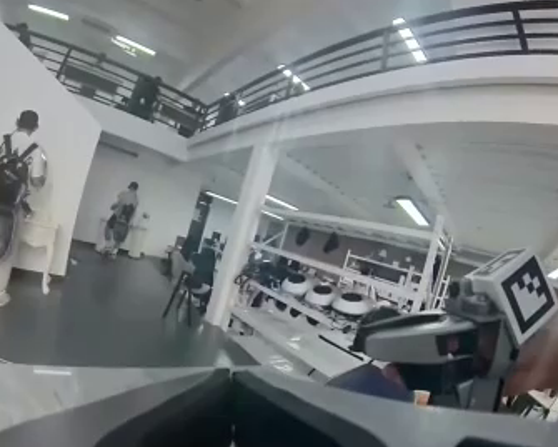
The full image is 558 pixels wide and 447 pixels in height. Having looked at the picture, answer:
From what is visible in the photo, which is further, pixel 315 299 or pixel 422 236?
pixel 315 299

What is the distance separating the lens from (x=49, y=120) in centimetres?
206.8

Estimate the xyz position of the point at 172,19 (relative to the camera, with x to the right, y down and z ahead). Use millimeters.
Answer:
(-2188, -4743, 4607)

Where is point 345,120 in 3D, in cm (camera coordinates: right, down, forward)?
(63.3, -95.3, 230.9)

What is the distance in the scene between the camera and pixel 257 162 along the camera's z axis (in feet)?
10.137

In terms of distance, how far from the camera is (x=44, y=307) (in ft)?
5.549

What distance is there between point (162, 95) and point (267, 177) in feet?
10.105

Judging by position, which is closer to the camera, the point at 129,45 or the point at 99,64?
the point at 99,64

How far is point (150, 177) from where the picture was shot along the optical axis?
4743 mm

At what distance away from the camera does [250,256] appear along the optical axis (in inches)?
125.66

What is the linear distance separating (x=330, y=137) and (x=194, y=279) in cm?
216.4

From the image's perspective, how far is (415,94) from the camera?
183.8 cm

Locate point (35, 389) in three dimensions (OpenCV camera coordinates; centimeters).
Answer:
(-53.3, 36.9, 32.7)

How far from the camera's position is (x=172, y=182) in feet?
16.518

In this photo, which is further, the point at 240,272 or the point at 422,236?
the point at 240,272

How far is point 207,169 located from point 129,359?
4453 mm

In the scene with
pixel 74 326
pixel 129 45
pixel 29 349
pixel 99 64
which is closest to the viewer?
pixel 29 349

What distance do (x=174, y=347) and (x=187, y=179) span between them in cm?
394.3

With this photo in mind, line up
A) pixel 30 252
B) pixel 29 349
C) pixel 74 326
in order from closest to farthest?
pixel 29 349
pixel 74 326
pixel 30 252

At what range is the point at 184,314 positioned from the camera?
2.979 meters

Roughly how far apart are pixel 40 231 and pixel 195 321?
211.5cm

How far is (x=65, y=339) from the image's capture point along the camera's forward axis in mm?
1453

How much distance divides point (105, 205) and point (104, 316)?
3051mm
